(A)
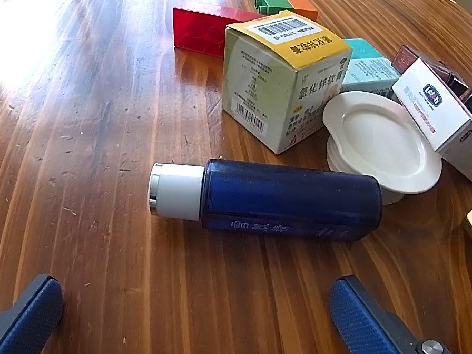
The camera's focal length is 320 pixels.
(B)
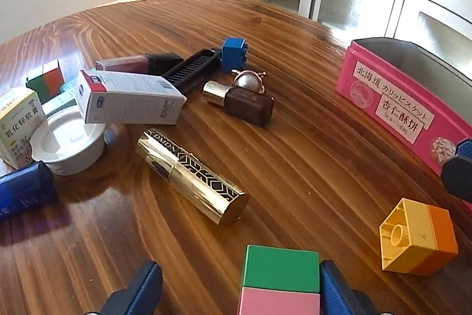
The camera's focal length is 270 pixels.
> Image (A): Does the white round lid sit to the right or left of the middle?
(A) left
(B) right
(B)
